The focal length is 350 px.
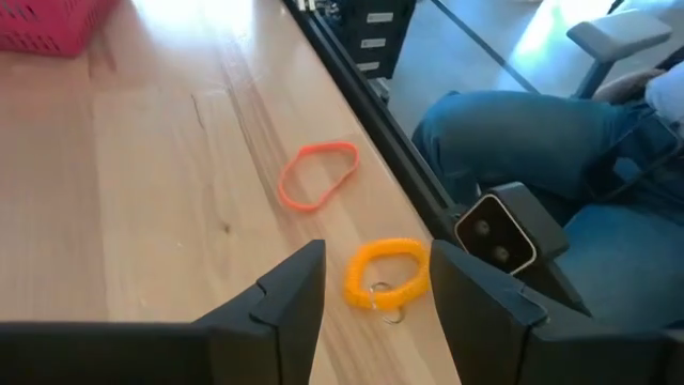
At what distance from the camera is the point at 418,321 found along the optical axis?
19.6cm

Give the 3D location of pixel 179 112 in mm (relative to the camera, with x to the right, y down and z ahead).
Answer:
(-124, -62, 257)

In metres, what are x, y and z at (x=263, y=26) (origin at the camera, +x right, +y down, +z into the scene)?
(-0.083, -0.172, 0.348)

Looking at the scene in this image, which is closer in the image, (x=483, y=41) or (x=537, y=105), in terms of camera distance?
(x=537, y=105)

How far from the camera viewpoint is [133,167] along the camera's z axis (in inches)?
8.72

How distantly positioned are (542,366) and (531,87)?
2.24 metres

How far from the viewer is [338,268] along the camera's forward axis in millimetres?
207

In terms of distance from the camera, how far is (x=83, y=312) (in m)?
0.17

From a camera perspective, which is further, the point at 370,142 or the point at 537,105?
the point at 537,105

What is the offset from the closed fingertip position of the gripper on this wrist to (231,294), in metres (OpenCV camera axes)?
(-0.071, 0.034, 0.076)

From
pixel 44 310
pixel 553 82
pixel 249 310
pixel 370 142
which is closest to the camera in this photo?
pixel 249 310

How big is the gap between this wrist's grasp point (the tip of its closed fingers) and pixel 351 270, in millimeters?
97

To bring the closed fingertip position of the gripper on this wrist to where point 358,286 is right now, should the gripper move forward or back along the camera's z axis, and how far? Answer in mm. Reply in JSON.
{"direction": "forward", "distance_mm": 89}

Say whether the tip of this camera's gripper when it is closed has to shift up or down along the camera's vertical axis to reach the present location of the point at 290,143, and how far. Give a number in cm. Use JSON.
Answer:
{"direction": "up", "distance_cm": 5.8}

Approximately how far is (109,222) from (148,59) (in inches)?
6.27

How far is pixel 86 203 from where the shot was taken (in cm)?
20.1

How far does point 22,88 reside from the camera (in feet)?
0.80

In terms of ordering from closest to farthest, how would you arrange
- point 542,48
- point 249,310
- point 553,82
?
point 249,310 → point 553,82 → point 542,48

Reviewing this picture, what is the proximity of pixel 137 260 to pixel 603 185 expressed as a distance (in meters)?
0.73

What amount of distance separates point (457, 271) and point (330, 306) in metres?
0.12

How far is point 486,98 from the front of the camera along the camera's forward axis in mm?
663

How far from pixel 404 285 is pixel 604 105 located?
0.69 metres

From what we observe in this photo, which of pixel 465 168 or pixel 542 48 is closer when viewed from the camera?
pixel 465 168

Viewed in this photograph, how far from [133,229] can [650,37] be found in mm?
865

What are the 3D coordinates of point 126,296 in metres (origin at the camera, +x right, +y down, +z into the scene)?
(-0.112, 0.052, 0.175)

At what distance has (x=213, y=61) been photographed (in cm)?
29.9

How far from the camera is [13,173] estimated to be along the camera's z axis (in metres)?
0.20
